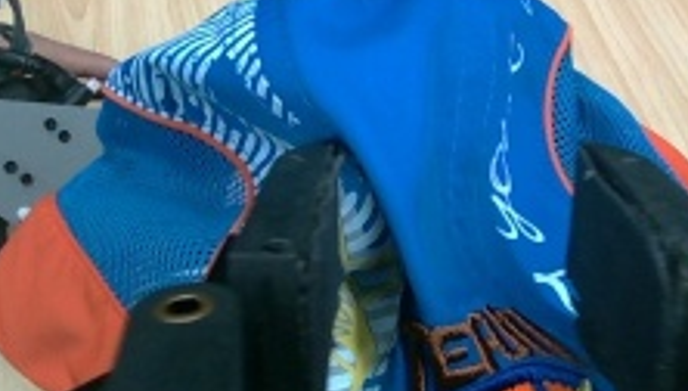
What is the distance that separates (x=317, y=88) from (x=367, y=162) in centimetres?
2.5

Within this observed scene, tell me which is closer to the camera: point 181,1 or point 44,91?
point 44,91

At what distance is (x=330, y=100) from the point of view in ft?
0.412

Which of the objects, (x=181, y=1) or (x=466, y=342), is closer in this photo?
(x=466, y=342)

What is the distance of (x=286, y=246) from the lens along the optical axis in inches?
2.93

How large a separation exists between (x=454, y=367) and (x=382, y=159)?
0.036 metres

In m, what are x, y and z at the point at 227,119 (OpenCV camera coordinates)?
(-0.025, -0.017, 0.149)

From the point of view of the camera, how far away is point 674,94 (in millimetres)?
433

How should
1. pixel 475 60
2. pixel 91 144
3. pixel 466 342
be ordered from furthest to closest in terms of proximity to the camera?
pixel 91 144
pixel 475 60
pixel 466 342

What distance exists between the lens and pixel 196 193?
0.169 meters

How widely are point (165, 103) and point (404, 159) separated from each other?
0.235 feet

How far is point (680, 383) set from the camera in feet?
0.230

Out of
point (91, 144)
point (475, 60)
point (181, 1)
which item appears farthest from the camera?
point (181, 1)

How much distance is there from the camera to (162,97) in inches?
6.49

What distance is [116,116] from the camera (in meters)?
0.186

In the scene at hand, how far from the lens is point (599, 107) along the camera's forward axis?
175 millimetres

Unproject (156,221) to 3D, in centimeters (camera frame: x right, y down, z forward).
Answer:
(-4.6, 0.6, 17.1)

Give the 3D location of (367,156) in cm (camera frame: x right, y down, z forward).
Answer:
(0.4, -0.6, 10.9)

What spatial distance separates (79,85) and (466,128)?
20.9cm

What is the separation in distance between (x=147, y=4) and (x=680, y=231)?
426 millimetres

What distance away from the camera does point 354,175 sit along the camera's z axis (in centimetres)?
11.0

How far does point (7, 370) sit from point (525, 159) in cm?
30.4
